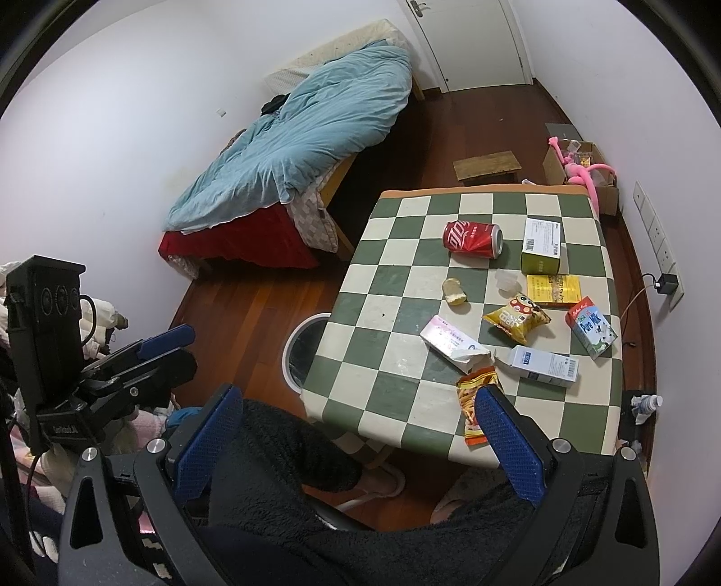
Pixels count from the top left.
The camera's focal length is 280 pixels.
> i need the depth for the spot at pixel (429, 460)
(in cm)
74.3 cm
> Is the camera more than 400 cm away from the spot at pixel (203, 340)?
no
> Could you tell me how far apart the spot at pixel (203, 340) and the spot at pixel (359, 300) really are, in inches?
57.0 in
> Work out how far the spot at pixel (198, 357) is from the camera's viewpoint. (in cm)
154.0 cm
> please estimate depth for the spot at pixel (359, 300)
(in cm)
59.4 cm
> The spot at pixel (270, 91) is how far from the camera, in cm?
239.6 cm
